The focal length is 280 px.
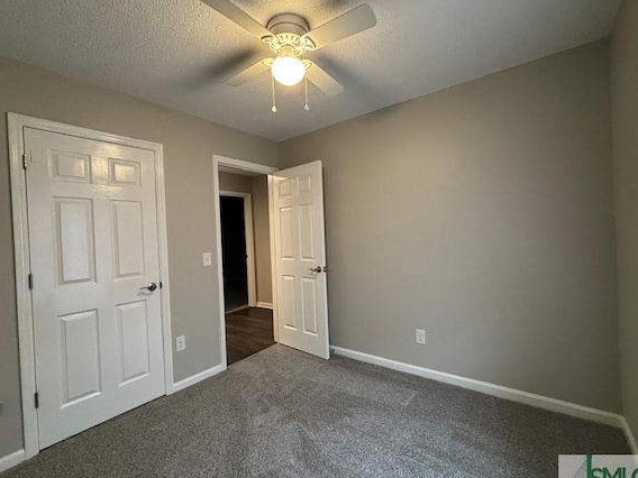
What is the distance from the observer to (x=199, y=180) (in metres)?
2.65

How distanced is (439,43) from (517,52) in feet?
1.86

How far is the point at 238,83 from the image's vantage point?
1749 millimetres

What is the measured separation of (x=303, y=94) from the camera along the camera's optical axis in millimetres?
2298

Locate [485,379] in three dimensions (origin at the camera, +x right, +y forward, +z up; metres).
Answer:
(1.29, 2.20, -1.09)

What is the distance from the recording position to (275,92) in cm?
226

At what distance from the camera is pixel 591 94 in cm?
175

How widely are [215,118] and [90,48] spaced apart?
43.0 inches

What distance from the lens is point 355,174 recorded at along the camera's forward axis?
2857mm

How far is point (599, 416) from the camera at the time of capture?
1.80 metres

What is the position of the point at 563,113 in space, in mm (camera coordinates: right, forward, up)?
(1606, 1844, 823)

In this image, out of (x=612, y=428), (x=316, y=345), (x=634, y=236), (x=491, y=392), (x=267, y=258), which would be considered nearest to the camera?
(x=634, y=236)

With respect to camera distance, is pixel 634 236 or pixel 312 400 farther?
pixel 312 400

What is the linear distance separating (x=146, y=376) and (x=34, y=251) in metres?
1.20

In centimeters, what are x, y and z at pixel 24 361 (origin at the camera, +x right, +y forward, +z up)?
(-178, 174, -74)

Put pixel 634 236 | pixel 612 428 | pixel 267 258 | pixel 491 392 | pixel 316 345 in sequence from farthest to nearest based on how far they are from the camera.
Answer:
pixel 267 258, pixel 316 345, pixel 491 392, pixel 612 428, pixel 634 236

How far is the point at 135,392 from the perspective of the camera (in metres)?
2.21

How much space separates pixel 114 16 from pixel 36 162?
1.04m

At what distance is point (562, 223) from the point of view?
6.15 feet

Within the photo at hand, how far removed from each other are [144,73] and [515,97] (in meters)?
2.59

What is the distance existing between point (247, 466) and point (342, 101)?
2.68 m

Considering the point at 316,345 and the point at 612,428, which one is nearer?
the point at 612,428

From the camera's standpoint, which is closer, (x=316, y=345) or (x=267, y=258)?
(x=316, y=345)
